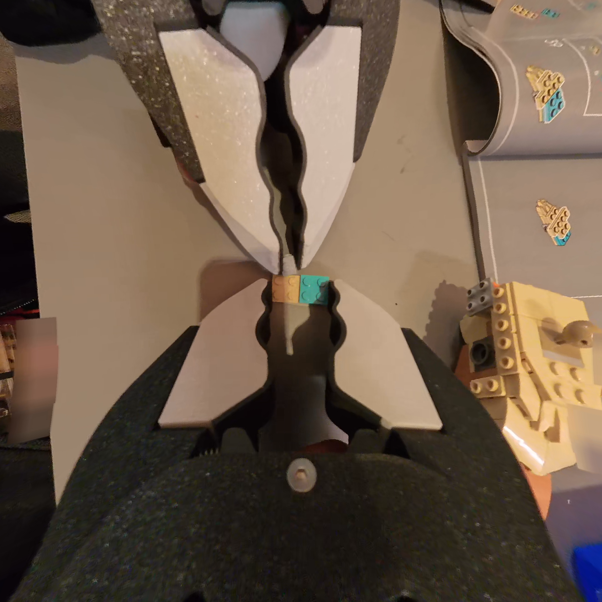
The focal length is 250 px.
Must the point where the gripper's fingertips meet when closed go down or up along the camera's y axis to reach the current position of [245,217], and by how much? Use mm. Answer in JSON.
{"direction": "up", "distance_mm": 26}

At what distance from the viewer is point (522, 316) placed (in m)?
0.10

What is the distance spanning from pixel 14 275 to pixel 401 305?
0.28 meters

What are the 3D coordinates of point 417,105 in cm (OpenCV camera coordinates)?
(7.8, -13.0, 16.8)

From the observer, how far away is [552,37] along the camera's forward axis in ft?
0.48

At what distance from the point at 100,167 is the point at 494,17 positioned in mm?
277

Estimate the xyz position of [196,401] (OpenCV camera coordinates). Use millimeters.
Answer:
(-28, 27, 67)

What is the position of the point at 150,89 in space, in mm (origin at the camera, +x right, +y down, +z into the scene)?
(-47, -66, 79)

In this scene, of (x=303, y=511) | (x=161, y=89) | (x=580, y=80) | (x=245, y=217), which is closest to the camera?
(x=303, y=511)

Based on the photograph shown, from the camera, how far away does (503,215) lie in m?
0.16

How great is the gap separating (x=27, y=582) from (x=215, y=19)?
13.9 cm

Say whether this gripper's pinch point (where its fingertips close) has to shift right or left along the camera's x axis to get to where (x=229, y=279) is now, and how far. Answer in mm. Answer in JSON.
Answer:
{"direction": "left", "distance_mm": 42}

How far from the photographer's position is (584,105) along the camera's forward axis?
5.26 inches

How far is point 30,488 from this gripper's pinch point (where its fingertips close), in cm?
20.3

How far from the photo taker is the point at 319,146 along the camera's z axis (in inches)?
3.96

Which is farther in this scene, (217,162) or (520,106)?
(520,106)

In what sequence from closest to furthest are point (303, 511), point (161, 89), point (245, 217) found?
point (303, 511) < point (161, 89) < point (245, 217)

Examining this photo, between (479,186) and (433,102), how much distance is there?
0.07 meters

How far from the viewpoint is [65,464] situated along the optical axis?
5.12 inches

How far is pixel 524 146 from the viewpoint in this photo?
146mm

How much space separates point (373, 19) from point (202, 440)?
138 mm

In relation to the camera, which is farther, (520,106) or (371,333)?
(520,106)

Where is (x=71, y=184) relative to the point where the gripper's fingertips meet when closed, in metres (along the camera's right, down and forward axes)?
(-0.136, -0.060, 0.006)

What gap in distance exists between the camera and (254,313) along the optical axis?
3.97 inches

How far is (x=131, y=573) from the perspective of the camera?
38 millimetres

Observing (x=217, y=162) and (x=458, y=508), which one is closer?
(x=458, y=508)

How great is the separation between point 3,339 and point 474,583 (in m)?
0.26
